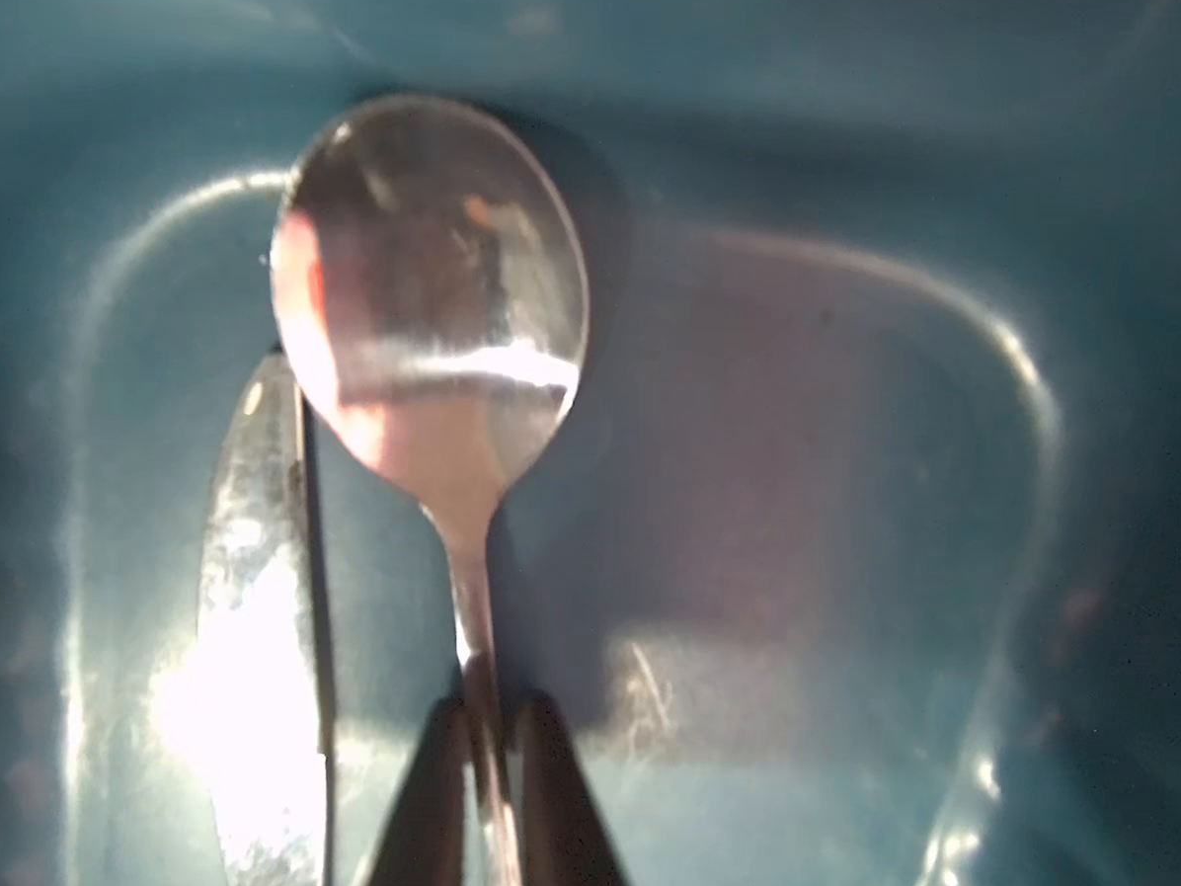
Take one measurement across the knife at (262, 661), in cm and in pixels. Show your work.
True size ≈ 1.6 cm
Edges: (198, 666), (315, 658)
Apparent size = √((315 − 198)² + (666 − 658)²) = 117 px
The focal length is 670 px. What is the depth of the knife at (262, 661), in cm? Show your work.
Distance from the camera = focal length × true size ÷ apparent size = 670 × 1.6 ÷ 117 = 9.2 cm
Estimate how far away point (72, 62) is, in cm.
6.2
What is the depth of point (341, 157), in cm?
7.0
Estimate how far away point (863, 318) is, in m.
0.082
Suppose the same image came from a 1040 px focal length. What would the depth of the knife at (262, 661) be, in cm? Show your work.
Distance from the camera = focal length × true size ÷ apparent size = 1040 × 1.6 ÷ 117 = 14.2 cm
